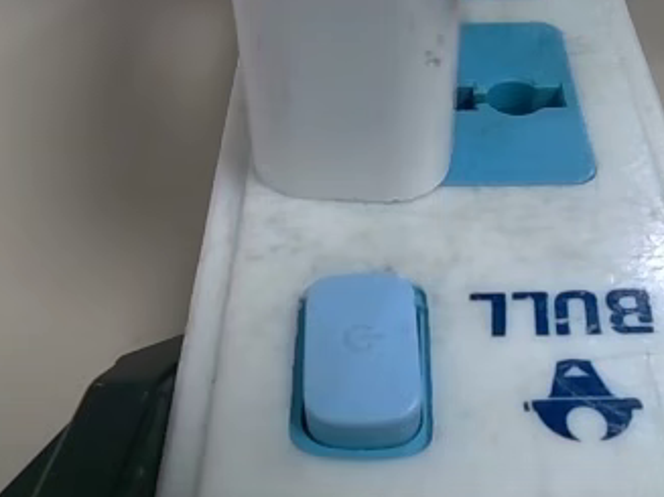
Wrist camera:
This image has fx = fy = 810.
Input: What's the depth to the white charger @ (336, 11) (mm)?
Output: Around 77 mm.
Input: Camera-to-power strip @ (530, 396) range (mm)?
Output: Maybe 74 mm.
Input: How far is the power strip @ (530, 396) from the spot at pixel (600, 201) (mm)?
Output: Just about 28 mm.
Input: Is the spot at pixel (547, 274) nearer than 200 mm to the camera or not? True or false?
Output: true
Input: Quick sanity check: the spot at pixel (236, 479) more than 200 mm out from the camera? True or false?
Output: false
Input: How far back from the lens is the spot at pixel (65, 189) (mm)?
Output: 139 mm, roughly.
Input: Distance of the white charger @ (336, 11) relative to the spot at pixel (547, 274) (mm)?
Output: 34 mm or so.
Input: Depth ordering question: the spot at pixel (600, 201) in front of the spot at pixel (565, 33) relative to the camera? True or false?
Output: true
